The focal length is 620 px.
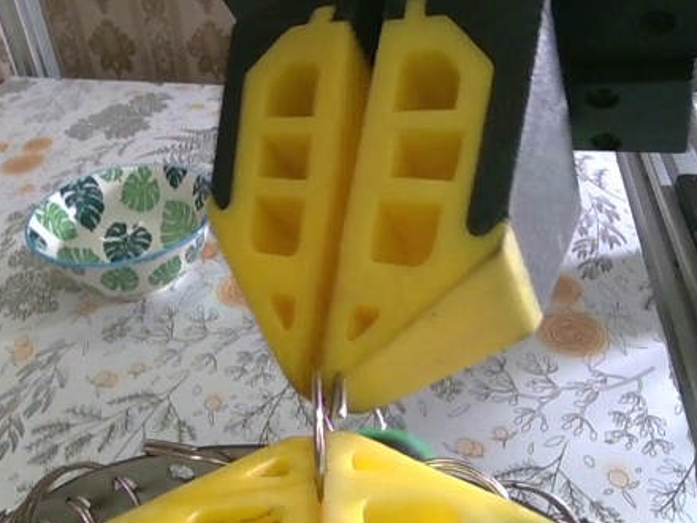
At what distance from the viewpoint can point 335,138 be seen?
10.0cm

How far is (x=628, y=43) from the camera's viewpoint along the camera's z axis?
12.2 centimetres

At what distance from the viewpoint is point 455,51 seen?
3.62 inches

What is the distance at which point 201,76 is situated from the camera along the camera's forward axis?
76.9 cm

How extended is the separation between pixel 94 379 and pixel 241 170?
28.2 cm

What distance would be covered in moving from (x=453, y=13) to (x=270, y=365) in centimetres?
28.4

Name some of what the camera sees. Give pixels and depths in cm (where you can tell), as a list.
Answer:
- leaf-patterned bowl [121,229]: 43.7 cm
- keyring [327,409]

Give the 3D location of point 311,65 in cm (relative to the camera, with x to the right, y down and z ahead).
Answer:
(-0.6, -3.4, 10.5)

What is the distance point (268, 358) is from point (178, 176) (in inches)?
6.20

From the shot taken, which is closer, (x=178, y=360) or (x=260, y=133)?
(x=260, y=133)

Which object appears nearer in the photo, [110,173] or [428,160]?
[428,160]

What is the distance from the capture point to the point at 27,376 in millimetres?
348

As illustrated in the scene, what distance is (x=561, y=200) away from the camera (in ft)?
0.37

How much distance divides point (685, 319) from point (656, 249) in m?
0.07

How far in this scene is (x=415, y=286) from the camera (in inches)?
3.56

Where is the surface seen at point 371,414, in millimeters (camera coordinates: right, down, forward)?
(12, 79, 325)

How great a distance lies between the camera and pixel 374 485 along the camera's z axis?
75 millimetres

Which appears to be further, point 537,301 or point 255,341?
point 255,341
